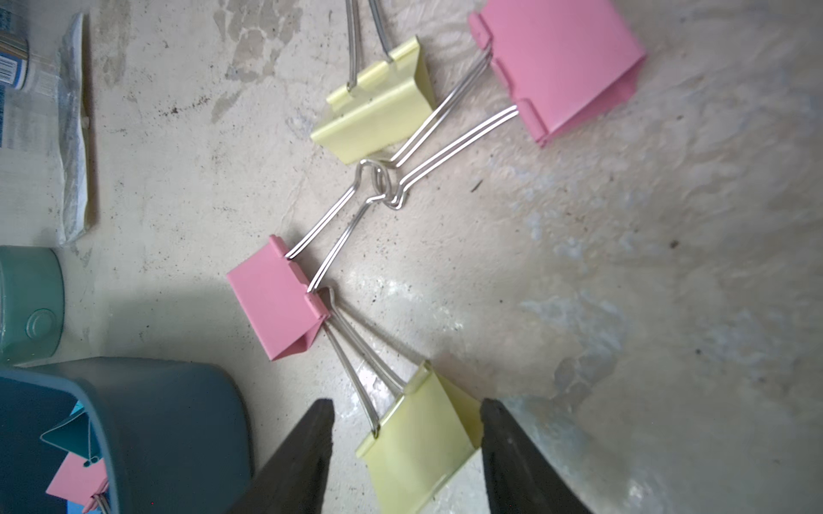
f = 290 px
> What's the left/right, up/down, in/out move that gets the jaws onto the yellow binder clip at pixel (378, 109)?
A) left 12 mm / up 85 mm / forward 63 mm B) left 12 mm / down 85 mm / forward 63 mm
A
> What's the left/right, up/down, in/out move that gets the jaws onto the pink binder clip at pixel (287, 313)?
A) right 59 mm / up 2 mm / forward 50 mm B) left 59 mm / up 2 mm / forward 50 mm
B
